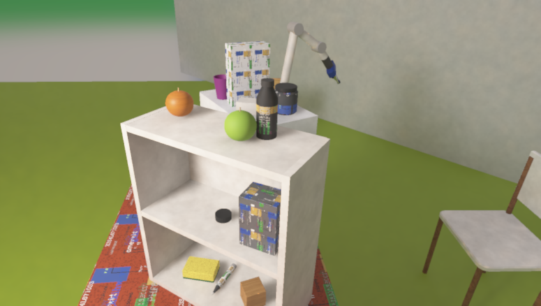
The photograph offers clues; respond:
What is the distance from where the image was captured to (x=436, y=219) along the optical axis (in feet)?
8.661

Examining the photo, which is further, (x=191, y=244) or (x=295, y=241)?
(x=191, y=244)

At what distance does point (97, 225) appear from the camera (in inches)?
97.20

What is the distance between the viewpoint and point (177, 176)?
3.575 feet

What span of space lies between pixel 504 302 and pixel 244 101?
1.928 metres

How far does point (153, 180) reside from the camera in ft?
3.284

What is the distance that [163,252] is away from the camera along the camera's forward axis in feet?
3.691

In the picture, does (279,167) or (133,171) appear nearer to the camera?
(279,167)

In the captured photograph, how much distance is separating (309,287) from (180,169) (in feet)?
1.742

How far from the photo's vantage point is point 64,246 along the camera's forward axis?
2279 mm

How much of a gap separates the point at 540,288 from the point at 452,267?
48.9 centimetres

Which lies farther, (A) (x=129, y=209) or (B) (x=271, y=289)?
(A) (x=129, y=209)

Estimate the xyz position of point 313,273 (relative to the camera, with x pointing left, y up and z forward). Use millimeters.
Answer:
(-127, -357, 1020)

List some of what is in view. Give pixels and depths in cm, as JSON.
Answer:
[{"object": "sponge", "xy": [201, 269], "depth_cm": 110.4}, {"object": "jar", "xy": [286, 98], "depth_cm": 116.8}, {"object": "cube", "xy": [252, 292], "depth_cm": 99.9}, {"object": "marker", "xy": [224, 278], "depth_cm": 109.6}]

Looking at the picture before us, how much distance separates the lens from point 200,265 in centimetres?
111.9

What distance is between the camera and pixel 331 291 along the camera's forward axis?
1.103 m

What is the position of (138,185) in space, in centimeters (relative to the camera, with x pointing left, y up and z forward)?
(36.6, -8.9, 95.4)

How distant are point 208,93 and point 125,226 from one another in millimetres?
620
